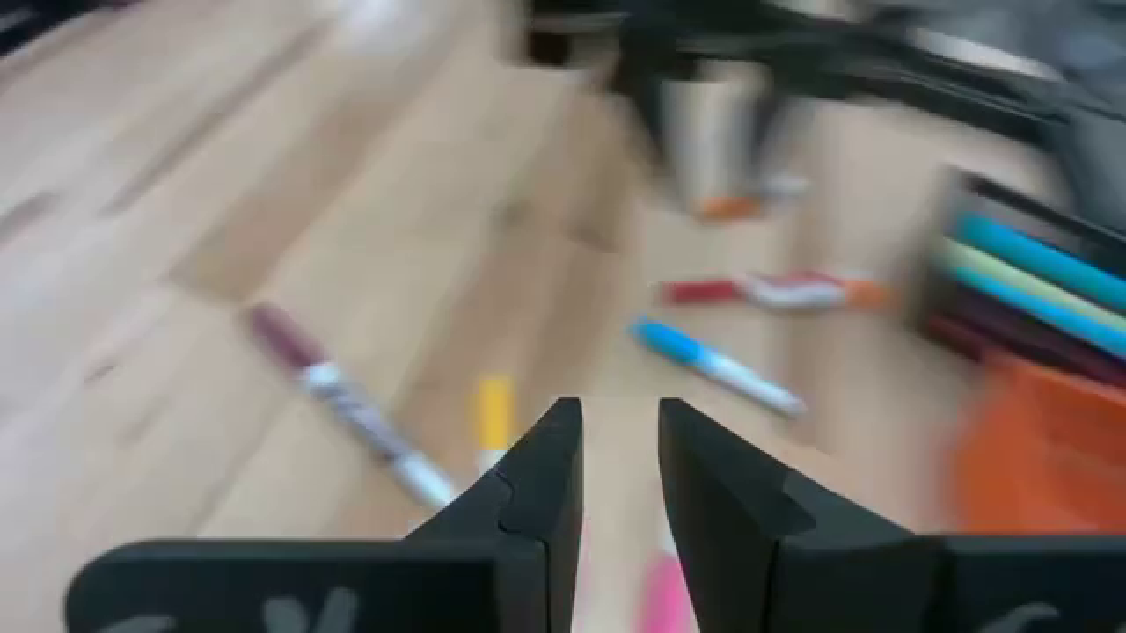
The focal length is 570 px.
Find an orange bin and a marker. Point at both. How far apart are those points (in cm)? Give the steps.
Orange bin: pixel (1049, 431), depth ≈ 27.7 cm
Marker: pixel (665, 340), depth ≈ 29.1 cm
Gap across the image ≈ 19.1 cm
Depth gap = 29.1 − 27.7 = 1.4 cm
Total distance = √(gap across the image² + depth gap²) = √(19.1² + 1.4²) = 19.2 cm
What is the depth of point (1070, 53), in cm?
242.6
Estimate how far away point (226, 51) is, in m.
0.386
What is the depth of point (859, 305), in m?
0.344
